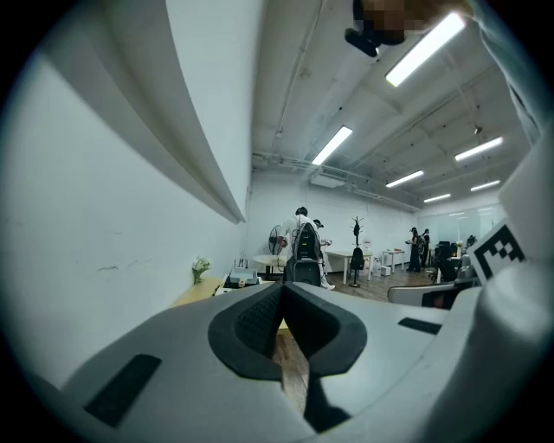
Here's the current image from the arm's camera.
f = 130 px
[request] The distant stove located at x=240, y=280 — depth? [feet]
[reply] 2.2
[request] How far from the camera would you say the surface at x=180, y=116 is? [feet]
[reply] 0.9
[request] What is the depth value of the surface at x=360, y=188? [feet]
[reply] 12.7
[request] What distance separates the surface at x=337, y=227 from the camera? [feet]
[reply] 13.1
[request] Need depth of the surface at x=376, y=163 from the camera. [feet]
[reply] 11.2
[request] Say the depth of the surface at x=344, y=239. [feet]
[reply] 13.0
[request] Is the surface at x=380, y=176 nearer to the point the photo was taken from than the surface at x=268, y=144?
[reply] Nope.
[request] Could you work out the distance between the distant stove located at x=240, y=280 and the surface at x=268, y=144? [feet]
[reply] 9.0
